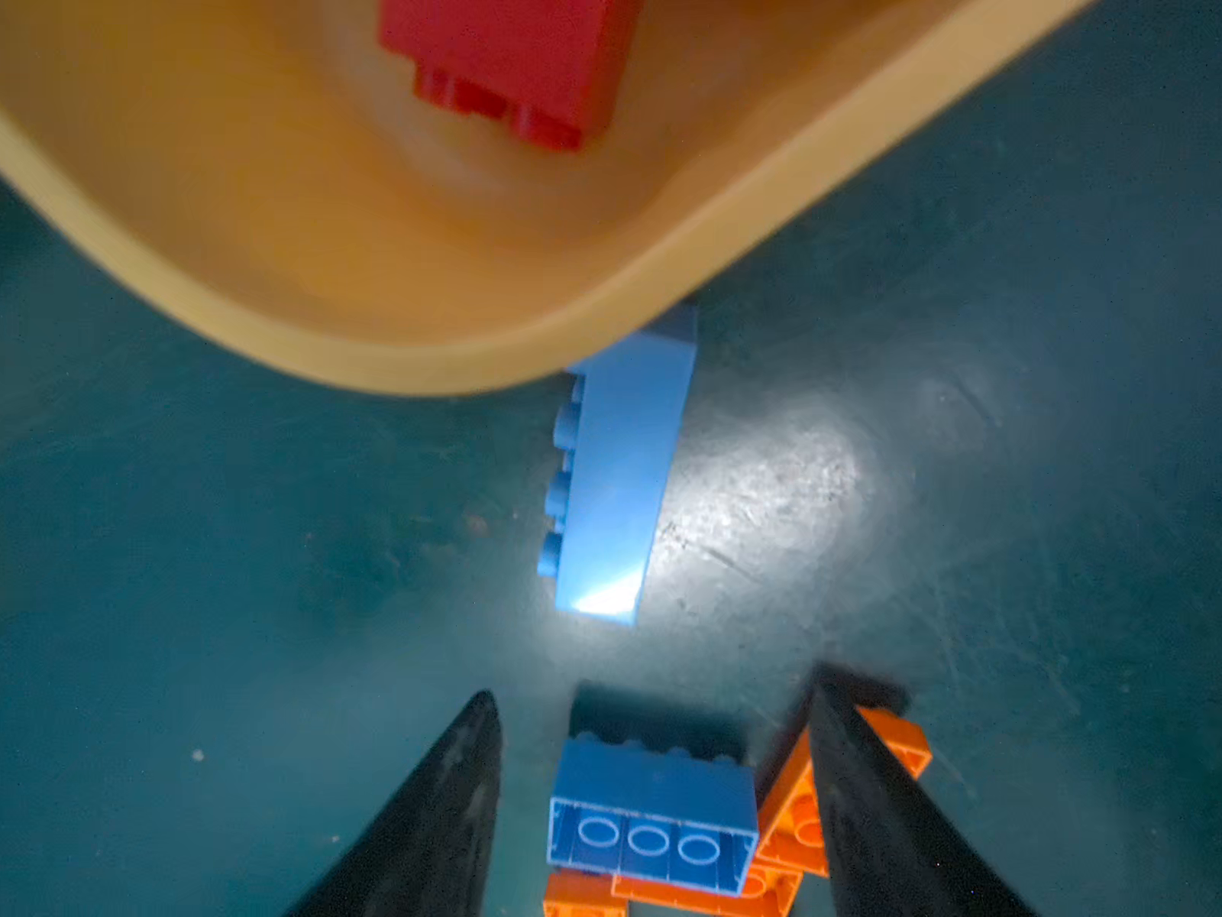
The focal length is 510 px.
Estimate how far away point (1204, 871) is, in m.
0.182
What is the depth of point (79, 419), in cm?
14.8
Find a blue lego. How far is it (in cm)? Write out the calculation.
Position in the image: (653, 816)
Edges: (551, 796), (758, 832)
Apparent size = sqrt((758 - 551)**2 + (832 - 796)**2) = 210 px
Actual size ~ 6.4 cm
Distance = focal length * actual size / apparent size = 510 * 6.4 / 210 = 15.5 cm
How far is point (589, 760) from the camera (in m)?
0.165
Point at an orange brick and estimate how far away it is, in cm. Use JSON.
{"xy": [790, 826], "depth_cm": 17.5}
